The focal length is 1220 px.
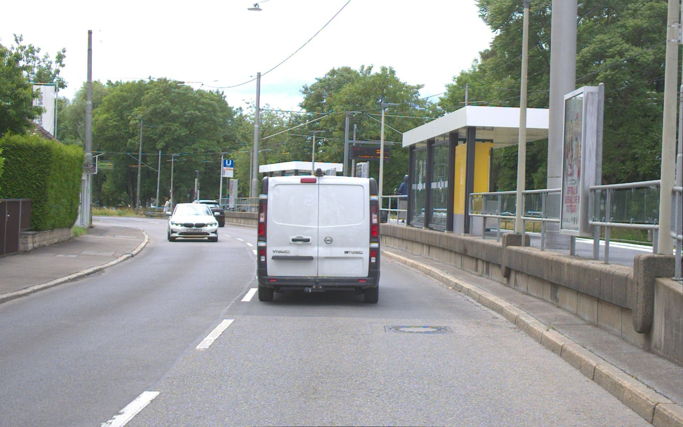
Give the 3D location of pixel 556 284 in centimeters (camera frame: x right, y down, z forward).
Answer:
(303, 104, 1699)

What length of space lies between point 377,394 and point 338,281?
304 inches

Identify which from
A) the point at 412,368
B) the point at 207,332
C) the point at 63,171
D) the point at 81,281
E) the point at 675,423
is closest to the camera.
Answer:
the point at 675,423

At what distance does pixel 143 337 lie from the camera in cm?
1362

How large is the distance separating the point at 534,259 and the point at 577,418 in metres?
9.39

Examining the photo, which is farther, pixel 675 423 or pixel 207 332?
pixel 207 332

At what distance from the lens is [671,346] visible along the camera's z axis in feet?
35.4

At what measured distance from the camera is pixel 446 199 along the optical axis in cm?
3094

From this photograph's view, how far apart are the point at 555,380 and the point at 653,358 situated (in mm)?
1085

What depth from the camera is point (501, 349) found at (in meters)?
12.9

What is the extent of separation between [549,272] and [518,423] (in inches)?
332

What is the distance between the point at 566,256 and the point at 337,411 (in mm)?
8850

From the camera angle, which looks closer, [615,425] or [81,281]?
[615,425]

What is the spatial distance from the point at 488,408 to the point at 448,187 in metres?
21.8

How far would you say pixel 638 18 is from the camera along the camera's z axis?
59496mm

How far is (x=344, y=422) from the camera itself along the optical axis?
852 centimetres

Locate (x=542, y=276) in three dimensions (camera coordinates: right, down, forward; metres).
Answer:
(2.92, 0.96, 17.52)

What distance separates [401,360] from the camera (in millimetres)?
11877

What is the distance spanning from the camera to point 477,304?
18.9m

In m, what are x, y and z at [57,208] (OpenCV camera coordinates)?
(-7.65, -0.02, 33.12)

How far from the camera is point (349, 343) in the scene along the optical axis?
1318cm

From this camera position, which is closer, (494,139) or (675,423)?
(675,423)

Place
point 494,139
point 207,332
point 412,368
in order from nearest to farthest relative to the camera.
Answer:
point 412,368, point 207,332, point 494,139
